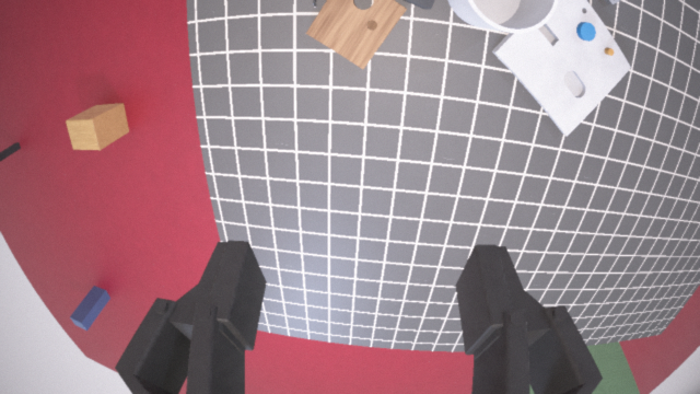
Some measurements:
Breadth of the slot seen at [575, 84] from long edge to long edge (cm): 1.9
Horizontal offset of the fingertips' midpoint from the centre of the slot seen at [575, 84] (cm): 20.9
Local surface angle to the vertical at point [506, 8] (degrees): 90
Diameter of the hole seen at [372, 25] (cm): 1.0
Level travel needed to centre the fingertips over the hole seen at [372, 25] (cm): 7.1
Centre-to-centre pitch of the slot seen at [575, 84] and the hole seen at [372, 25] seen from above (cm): 21.9
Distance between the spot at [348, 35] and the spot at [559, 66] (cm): 21.5
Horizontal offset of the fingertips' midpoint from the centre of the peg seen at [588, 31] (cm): 22.8
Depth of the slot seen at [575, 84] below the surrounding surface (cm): 0.7
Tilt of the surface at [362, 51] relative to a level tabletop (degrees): 0
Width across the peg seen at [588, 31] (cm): 2.0
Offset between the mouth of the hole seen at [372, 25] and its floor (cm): 0.6
